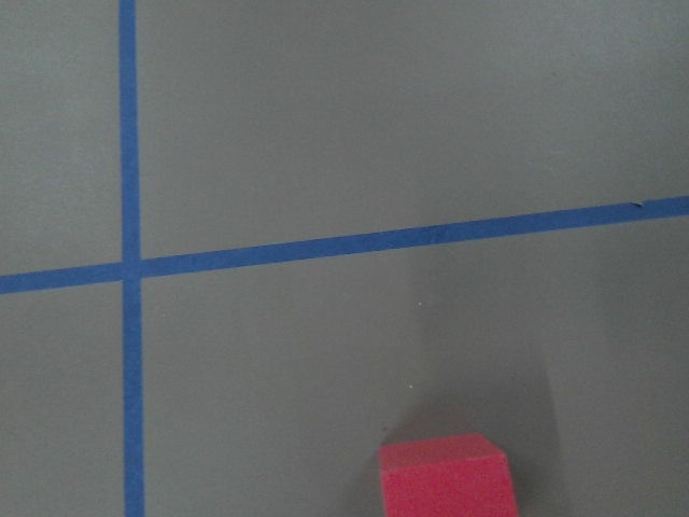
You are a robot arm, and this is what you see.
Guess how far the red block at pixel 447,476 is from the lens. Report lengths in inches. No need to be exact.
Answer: 8 in.
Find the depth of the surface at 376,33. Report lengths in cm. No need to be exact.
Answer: 29 cm.
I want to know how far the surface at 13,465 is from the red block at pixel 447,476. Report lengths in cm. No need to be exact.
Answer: 22 cm.
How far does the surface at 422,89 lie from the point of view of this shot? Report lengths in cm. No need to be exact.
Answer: 28 cm.
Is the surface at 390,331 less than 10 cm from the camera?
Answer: No.
